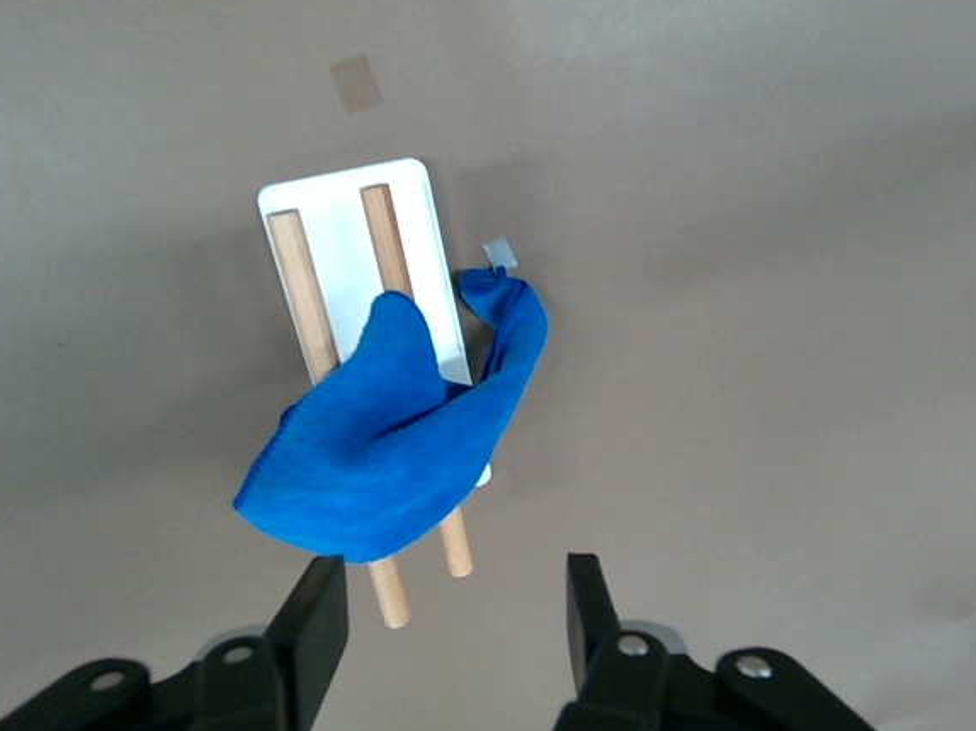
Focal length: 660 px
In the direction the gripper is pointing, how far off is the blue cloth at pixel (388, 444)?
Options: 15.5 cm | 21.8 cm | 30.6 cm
15.5 cm
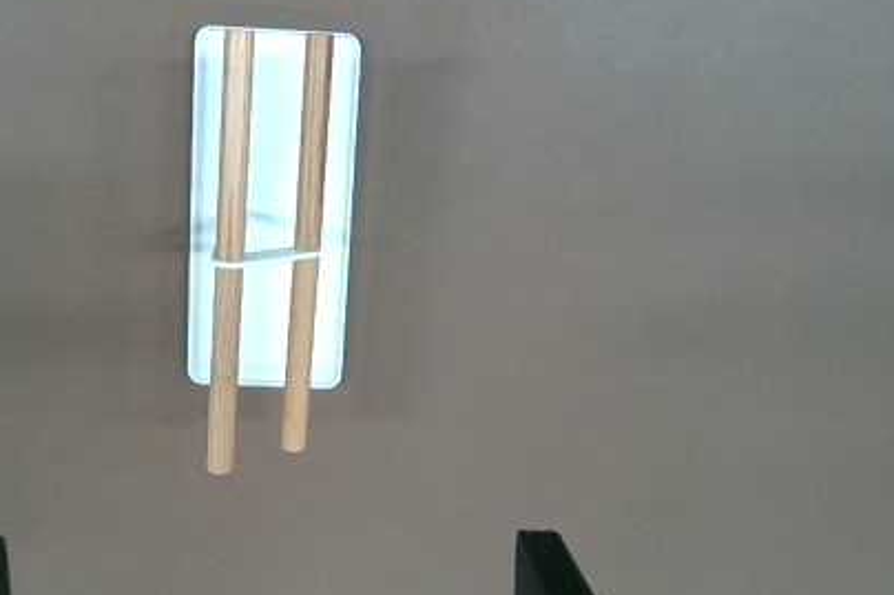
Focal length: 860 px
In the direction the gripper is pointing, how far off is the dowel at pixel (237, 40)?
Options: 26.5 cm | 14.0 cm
26.5 cm
